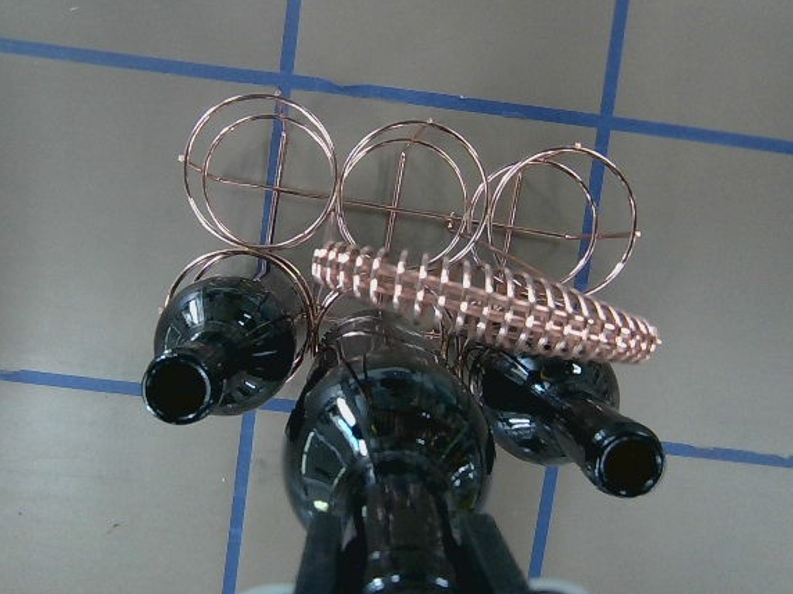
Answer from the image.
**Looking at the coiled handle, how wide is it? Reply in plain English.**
1.8 cm wide.

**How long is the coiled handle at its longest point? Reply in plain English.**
It measures roughly 9.3 cm.

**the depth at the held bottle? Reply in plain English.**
19.2 cm.

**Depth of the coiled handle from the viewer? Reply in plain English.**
15.7 cm from the camera.

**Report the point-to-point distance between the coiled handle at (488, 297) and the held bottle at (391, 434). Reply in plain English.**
That's roughly 5.8 cm.

